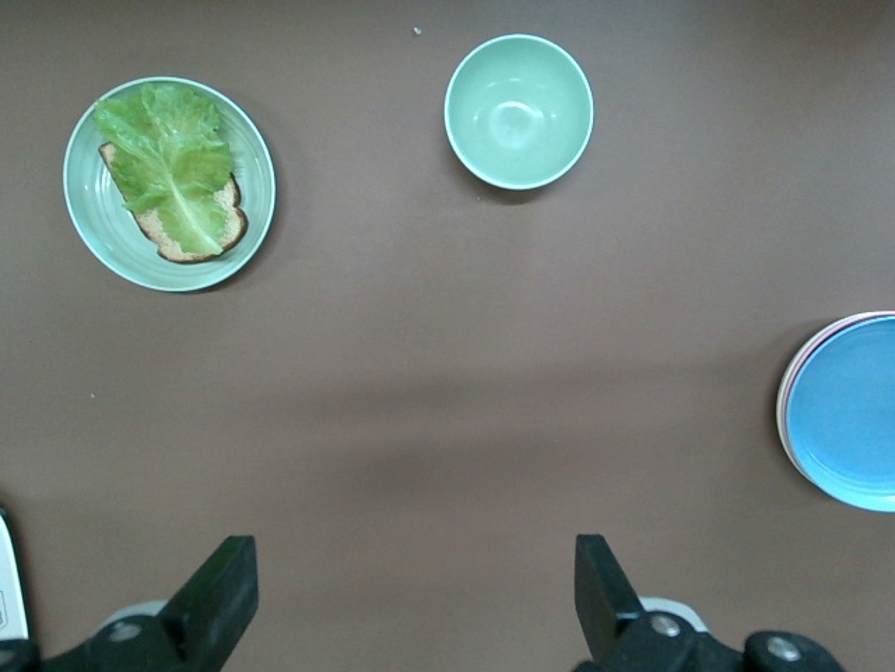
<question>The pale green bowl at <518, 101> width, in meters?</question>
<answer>Roughly 0.135 m</answer>
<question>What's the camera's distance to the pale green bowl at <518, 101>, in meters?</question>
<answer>Roughly 0.522 m</answer>
